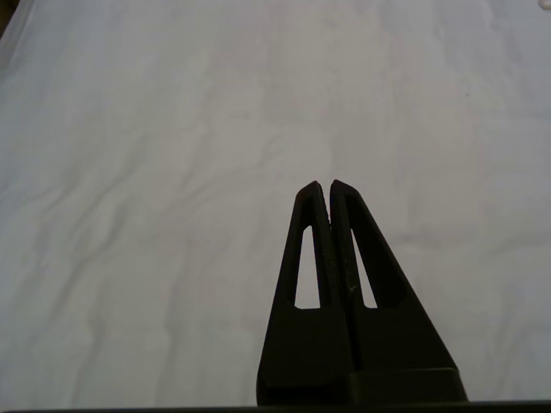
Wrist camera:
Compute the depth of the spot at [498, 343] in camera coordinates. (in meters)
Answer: 0.263 meters
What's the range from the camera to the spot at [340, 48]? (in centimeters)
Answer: 42.7 centimeters
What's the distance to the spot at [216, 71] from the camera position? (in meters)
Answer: 0.434 meters
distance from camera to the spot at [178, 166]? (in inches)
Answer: 14.7 inches
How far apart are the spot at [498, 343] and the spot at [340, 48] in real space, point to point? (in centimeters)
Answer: 33.4 centimeters
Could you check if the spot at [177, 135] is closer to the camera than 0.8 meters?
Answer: yes
